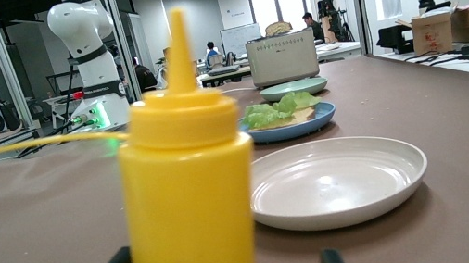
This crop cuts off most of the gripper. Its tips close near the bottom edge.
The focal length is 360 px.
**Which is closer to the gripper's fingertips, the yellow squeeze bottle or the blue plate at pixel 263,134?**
yellow squeeze bottle

